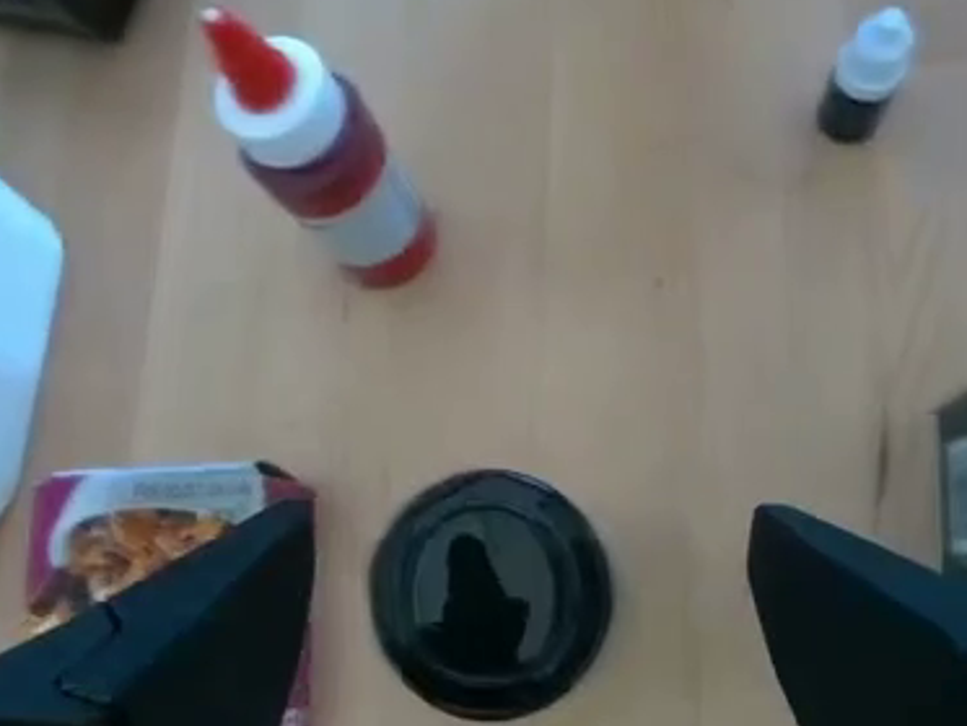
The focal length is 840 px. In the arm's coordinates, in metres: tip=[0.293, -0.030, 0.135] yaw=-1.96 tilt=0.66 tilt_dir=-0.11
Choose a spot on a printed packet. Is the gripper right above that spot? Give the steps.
Printed packet: at (146, 540)
Spot straight below the gripper: (557, 562)
Error right in the picture ≈ -0.121 m
Error up in the picture ≈ 0.013 m
Picture right, in the arm's axes = (cos(yaw), sin(yaw)) = (cos(-1.96), sin(-1.96)) = (-0.379, -0.925)
Picture up, in the arm's axes = (-sin(yaw), cos(yaw)) = (0.925, -0.379)
Move = error right × picture right + error up × picture up = -0.121 × (-0.379, -0.925) + 0.013 × (0.925, -0.379) = (0.058, 0.107) m
Target = tip + move = (0.293, -0.030) + (0.058, 0.107) = (0.351, 0.077) m
Distance to move = √(0.058² + 0.107²) = 0.122 m
Lined up (within 0.02 m)? 0.122 ≥ 0.02, so no
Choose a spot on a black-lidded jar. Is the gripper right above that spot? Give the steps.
Black-lidded jar: at (491, 595)
Spot straight below the gripper: (557, 562)
Error right in the picture ≈ -0.012 m
Error up in the picture ≈ -0.006 m
Picture right, in the arm's axes = (cos(yaw), sin(yaw)) = (cos(-1.96), sin(-1.96)) = (-0.379, -0.925)
Picture up, in the arm's axes = (-sin(yaw), cos(yaw)) = (0.925, -0.379)
Move = error right × picture right + error up × picture up = -0.012 × (-0.379, -0.925) + (-0.006) × (0.925, -0.379) = (-0.001, 0.013) m
Target = tip + move = (0.293, -0.030) + (-0.001, 0.013) = (0.292, -0.017) m
Distance to move = √((-0.001)² + 0.013²) = 0.013 m
Lined up (within 0.02 m)? 0.013 < 0.02, so yes
